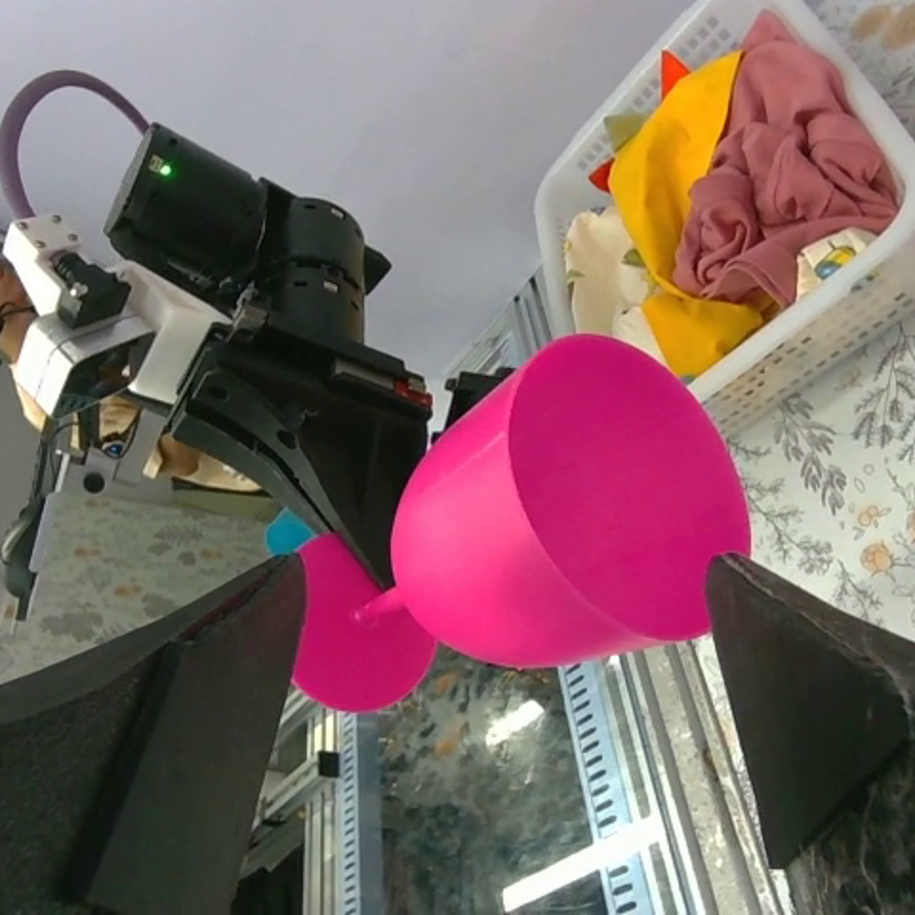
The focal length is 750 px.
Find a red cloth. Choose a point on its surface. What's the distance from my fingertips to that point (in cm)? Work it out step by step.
Where the fingertips would meet: at (506, 559), depth ≈ 14.9 cm
Red cloth: at (797, 176), depth ≈ 43.4 cm
Forward = object depth − fingertip depth = 43.4 − 14.9 = 28.5 cm
Right of the fingertips ≈ 16.9 cm
Down from the fingertips ≈ -18.8 cm
Straight-line distance = √(forward² + right² + down²) = √(28.5² + 16.9² + (-18.8)²) = 38.1 cm
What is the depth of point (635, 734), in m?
0.54
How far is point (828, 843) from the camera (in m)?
0.09
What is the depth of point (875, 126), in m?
0.41
